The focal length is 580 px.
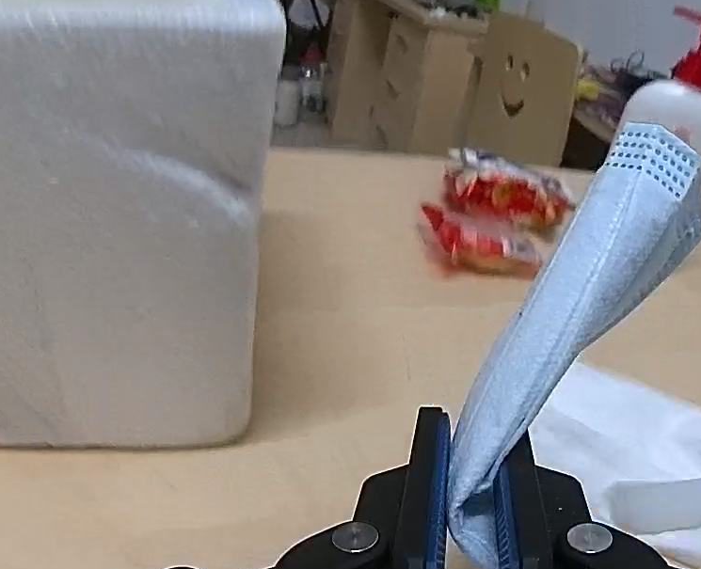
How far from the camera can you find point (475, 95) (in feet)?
3.567

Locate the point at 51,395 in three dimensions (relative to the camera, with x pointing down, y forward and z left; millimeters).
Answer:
(37, 175, 102)

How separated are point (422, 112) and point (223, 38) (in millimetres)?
1484

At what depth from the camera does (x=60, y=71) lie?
0.394ft

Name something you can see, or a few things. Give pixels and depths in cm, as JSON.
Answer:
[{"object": "white foam strip", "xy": [681, 500], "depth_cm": 19.0}, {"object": "white tissue", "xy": [639, 434], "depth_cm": 22.2}, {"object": "white foam box", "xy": [32, 204], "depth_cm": 13.7}, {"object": "light blue face mask", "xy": [578, 298], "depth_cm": 9.8}]

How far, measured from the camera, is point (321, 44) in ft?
8.457

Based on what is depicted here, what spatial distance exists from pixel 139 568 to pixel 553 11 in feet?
6.438

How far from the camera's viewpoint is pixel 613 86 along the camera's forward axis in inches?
40.31

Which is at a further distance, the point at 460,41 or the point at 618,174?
the point at 460,41

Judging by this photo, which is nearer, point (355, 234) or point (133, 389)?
point (133, 389)

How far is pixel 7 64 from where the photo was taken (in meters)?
0.115

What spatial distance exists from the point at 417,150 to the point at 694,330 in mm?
1353

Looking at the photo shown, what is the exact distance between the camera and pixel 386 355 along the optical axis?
0.868 feet

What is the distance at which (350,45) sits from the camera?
86.25 inches

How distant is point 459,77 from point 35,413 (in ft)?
4.928

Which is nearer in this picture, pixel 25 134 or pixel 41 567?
pixel 25 134

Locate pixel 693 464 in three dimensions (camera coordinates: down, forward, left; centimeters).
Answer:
(7.9, 20.8, -14.3)

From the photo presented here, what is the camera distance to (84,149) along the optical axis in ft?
0.434
